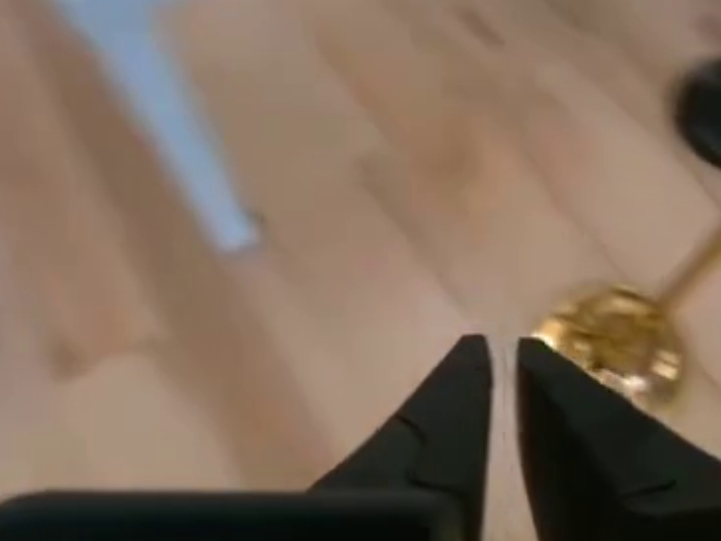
How far back from the lens is point column 193, row 153? No need to be exact. Answer: 23 cm
Distance between point column 315, row 88 and point column 193, row 153 please
No need to be exact. Answer: 12 cm
how much farther is point column 315, row 88 compared to point column 284, row 466
No need to be exact. Answer: 7 cm
